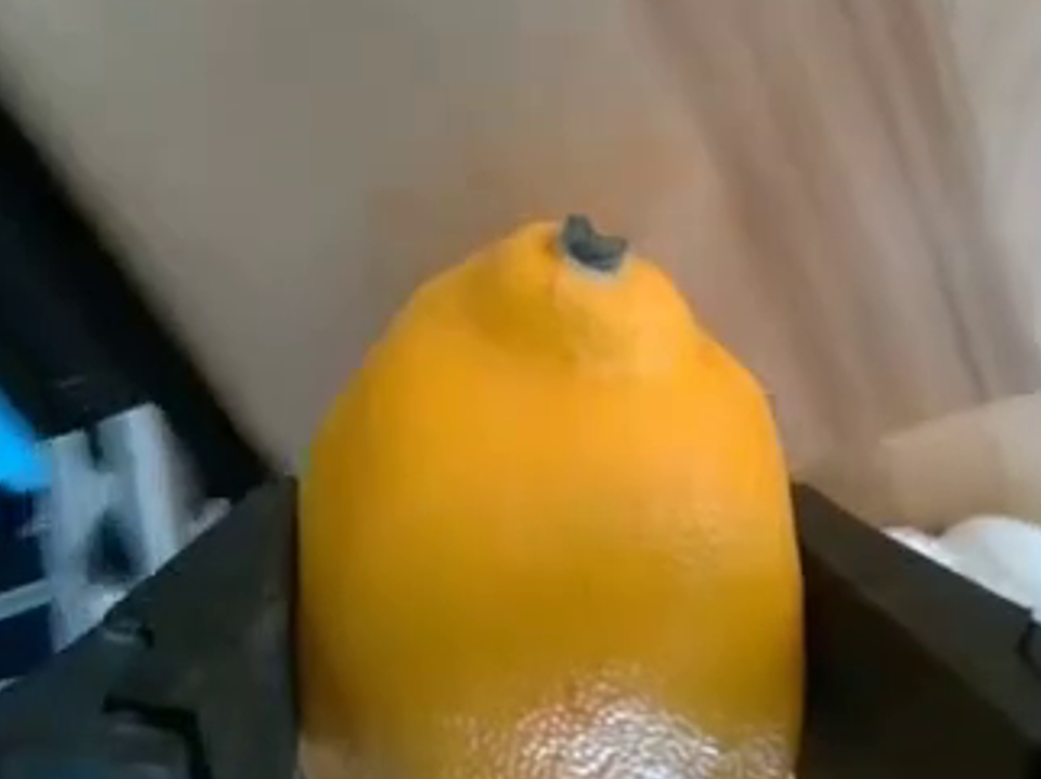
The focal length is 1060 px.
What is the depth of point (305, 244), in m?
0.119
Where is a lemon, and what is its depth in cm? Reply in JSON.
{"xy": [551, 580], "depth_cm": 7.8}
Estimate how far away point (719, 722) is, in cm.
8.1
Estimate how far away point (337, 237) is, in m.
0.118
